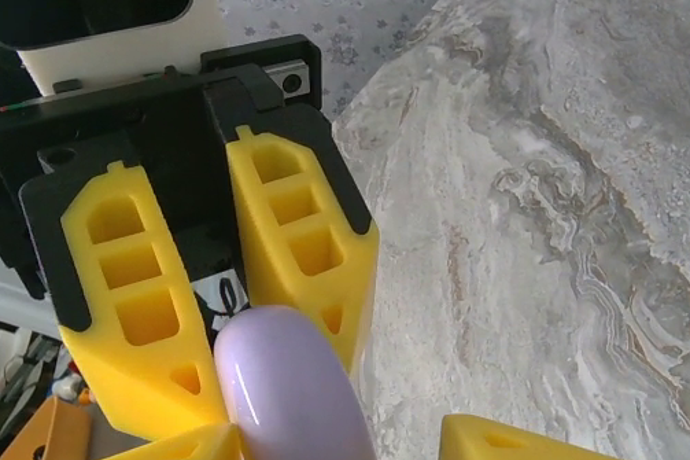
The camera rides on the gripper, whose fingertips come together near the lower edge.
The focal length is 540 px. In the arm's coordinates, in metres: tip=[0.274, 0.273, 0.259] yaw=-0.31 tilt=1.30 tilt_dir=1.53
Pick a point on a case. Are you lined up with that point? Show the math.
Case: at (299, 433)
Where the gripper would land, going straight down: (339, 442)
Offset right in the picture ≈ 0.003 m
Offset up in the picture ≈ -0.002 m
Picture right, in the arm's axes = (cos(yaw), sin(yaw)) = (cos(-0.31), sin(-0.31)) = (0.952, -0.305)
Picture up, in the arm's axes = (-sin(yaw), cos(yaw)) = (0.305, 0.952)
Move = offset right × picture right + offset up × picture up = 0.003 × (0.952, -0.305) + (-0.002) × (0.305, 0.952) = (0.002, -0.003) m
Goal = tip + move = (0.274, 0.273) + (0.002, -0.003) = (0.276, 0.270) m
Length of the move = √(0.002² + (-0.003)²) = 0.004 m
Lined up (within 0.02 m)? 0.004 < 0.02, so yes
